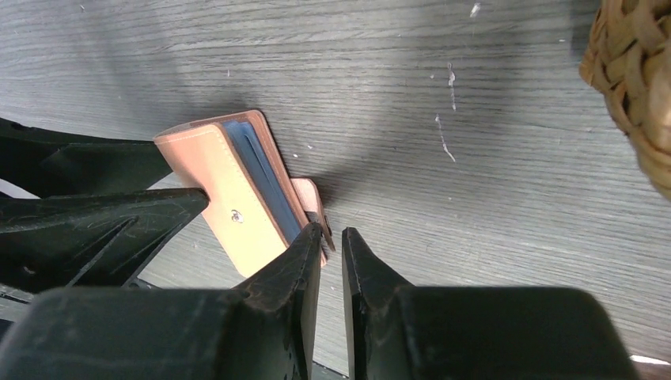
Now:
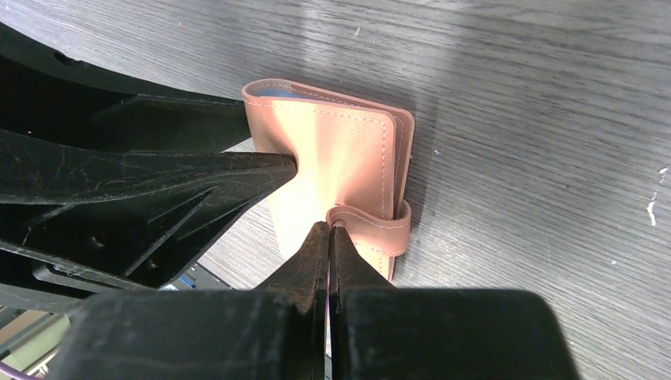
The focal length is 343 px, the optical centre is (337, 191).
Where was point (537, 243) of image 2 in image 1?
[400, 199]
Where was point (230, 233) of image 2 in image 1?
[205, 266]
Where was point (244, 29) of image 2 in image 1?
[161, 90]
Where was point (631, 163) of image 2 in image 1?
[419, 119]
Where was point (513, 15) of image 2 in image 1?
[308, 38]
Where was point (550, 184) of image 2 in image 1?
[384, 149]
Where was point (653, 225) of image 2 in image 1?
[454, 161]
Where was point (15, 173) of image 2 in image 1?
out of view
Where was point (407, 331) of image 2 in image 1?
on the gripper
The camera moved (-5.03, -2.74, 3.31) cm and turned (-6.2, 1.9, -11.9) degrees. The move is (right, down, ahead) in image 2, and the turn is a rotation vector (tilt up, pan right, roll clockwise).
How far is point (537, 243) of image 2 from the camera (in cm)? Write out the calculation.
Match in image 1: (400, 199)
Lens distortion: small
With the camera's turn undone = (400, 199) rotated by (6.2, -1.9, 11.9) degrees = (389, 174)
Disparity in x = 389 - 537 = -148 px
Pixels from centre = 389 - 337 = 52 px
Depth = (focal length * move right - pixels from centre * move ahead) / disparity = (343 * (-5.03) - 52 * 3.31) / (-148) = (-1725.29 - 172.12) / (-148) = -1897.41 / (-148) = 12.8 cm
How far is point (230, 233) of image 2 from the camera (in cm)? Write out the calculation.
Match in image 1: (205, 266)
Lens distortion: small
With the camera's turn undone = (205, 266) rotated by (6.2, -1.9, 11.9) degrees = (185, 199)
Disparity in x = 185 - 230 = -45 px
Pixels from centre = 185 - 337 = -152 px
Depth = (focal length * move right - pixels from centre * move ahead) / disparity = (343 * (-5.03) - (-152) * 3.31) / (-45) = (-1725.29 - (-503.12)) / (-45) = -1222.17 / (-45) = 27.2 cm
